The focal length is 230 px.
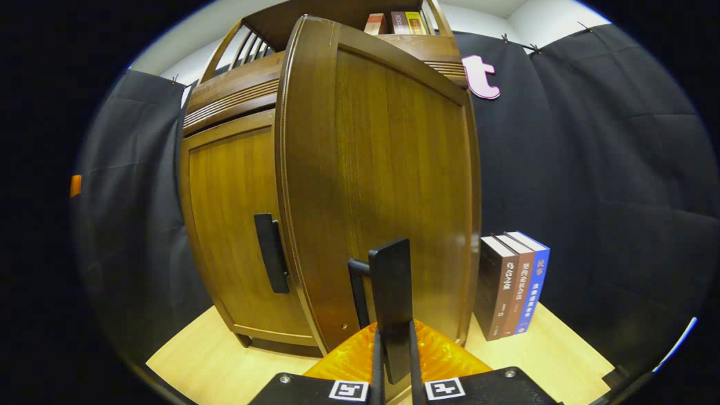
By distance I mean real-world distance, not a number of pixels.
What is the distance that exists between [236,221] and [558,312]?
1406mm

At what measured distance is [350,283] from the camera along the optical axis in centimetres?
16.7

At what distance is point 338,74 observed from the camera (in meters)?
0.16

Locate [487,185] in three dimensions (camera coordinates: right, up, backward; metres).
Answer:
(0.535, 0.093, -0.817)

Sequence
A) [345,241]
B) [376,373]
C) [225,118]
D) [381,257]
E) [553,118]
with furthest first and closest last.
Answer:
1. [553,118]
2. [225,118]
3. [345,241]
4. [381,257]
5. [376,373]

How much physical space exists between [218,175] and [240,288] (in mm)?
276

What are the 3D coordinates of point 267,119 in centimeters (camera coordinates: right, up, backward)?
(-16.7, 16.7, -34.1)

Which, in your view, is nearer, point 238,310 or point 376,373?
point 376,373

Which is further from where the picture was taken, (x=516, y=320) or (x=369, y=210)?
(x=516, y=320)

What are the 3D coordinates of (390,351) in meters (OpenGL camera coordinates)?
(0.016, -0.108, -0.110)

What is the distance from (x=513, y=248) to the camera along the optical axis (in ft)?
1.32

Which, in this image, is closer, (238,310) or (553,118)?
(238,310)

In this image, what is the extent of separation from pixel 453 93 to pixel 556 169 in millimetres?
920

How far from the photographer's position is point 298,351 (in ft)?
1.50

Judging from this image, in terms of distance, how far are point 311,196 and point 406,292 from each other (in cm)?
10.0

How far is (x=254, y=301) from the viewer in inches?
16.04

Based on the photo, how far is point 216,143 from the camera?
13.97 inches

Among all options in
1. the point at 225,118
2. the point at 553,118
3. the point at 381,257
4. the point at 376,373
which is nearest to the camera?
the point at 376,373

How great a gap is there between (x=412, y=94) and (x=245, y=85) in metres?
0.34

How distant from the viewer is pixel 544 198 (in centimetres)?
76.1

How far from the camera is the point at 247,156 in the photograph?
35.7 cm

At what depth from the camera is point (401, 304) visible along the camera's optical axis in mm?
124

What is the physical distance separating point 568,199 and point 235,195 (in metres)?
1.25
